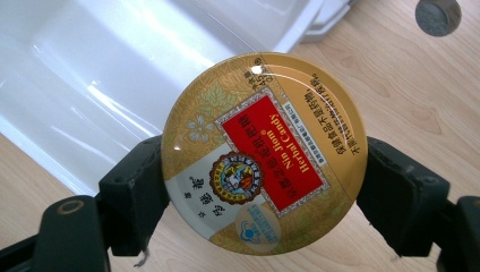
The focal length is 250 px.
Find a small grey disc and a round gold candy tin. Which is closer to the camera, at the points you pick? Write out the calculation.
Small grey disc: pixel (436, 16), depth ≈ 26.7 cm
Round gold candy tin: pixel (263, 153), depth ≈ 7.9 cm
Depths: 7.9 < 26.7
Closer: round gold candy tin
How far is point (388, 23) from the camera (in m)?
0.263
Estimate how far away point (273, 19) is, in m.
0.260
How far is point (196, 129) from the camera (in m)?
0.078
